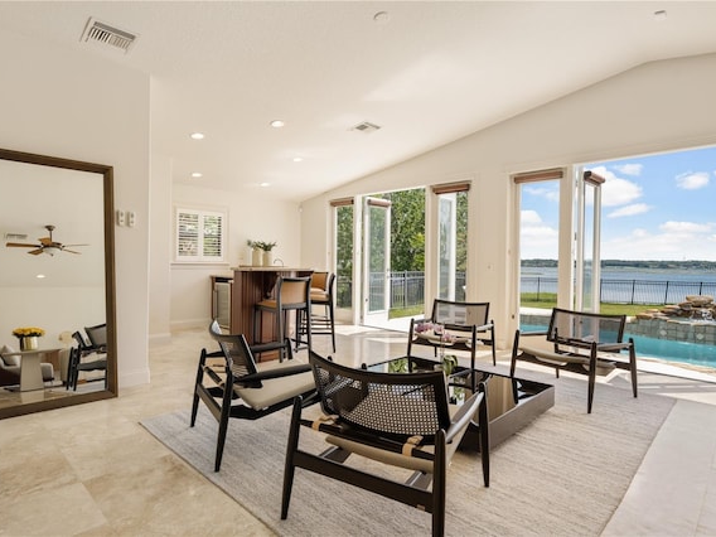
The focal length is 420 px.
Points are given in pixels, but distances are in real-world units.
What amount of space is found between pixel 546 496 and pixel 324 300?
3.51m

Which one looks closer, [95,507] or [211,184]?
[95,507]

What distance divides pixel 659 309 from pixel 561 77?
3.93m

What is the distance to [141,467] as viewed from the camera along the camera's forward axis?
222cm

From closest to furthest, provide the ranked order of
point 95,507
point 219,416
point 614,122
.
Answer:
1. point 95,507
2. point 219,416
3. point 614,122

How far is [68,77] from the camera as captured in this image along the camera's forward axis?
10.3ft

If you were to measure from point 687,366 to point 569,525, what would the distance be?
4.15 metres

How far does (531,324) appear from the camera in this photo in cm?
548

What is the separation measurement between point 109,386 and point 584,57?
508 cm

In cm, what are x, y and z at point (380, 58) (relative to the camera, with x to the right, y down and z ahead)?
(18, -177, 359)

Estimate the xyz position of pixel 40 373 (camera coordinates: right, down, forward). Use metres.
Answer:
(-2.34, 0.78, 3.05)

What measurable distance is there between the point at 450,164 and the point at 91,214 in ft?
14.3

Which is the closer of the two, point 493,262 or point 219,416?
point 219,416

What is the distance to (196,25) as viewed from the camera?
294cm

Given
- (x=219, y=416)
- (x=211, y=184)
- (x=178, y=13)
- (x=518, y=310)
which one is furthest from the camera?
(x=211, y=184)

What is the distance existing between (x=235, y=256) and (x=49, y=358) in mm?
4400

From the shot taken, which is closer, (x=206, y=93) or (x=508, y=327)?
(x=206, y=93)

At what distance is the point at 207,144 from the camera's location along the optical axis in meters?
5.08

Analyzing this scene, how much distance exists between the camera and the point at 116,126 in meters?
3.41

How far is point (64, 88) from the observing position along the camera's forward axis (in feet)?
10.3

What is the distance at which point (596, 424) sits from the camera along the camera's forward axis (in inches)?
117

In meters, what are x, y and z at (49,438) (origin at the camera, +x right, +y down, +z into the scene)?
(-1.91, 1.05, 2.56)

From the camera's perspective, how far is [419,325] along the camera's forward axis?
13.2ft
